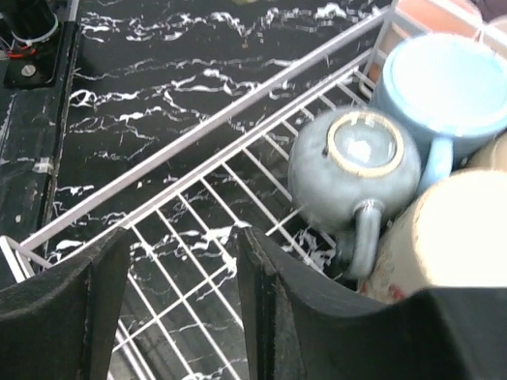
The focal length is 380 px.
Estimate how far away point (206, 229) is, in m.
0.39
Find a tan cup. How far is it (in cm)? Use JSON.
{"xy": [449, 241], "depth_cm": 20.8}
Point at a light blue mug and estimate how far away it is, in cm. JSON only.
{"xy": [445, 85], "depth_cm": 29.0}
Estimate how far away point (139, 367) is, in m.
0.34
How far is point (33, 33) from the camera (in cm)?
50.9
